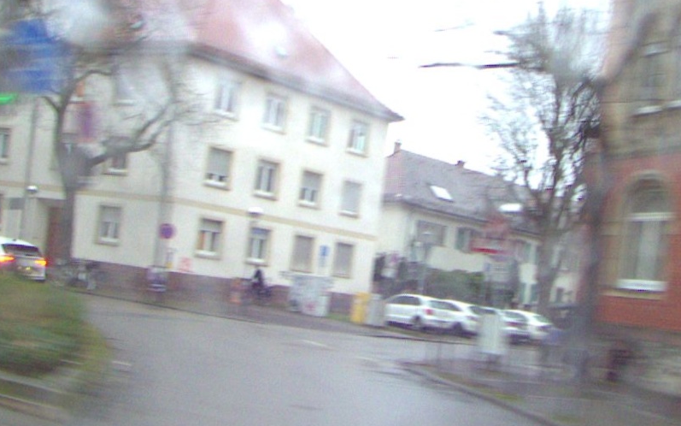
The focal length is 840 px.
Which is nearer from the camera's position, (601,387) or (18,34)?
(18,34)

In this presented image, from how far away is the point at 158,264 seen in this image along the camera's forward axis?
36.0 m

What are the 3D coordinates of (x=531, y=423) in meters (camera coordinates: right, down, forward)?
(2.67, 2.85, 11.64)

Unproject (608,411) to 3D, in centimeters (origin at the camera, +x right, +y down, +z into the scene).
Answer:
(445, 317, 1380)

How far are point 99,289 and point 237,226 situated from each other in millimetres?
8427

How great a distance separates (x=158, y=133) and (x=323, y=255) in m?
8.78

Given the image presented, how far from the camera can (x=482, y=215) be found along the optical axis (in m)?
57.1

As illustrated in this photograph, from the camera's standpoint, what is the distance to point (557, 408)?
13430mm

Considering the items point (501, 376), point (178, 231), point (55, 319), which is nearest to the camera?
point (55, 319)

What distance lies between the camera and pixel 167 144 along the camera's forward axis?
3663 centimetres

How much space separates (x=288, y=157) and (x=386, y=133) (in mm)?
6612

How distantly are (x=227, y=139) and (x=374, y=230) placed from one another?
10.1 m

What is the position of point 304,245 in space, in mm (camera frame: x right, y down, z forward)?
(-1760, 1522, 41196)

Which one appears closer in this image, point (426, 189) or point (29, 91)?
point (29, 91)

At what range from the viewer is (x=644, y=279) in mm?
19321

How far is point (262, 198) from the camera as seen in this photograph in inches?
1543

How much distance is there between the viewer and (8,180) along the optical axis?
39801 mm

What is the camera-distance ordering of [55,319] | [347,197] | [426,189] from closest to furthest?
1. [55,319]
2. [347,197]
3. [426,189]

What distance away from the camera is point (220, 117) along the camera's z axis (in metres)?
37.5

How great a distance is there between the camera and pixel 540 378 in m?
18.8

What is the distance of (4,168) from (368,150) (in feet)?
58.0

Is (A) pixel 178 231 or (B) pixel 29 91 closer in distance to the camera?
(B) pixel 29 91

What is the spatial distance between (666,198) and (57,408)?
15676 millimetres
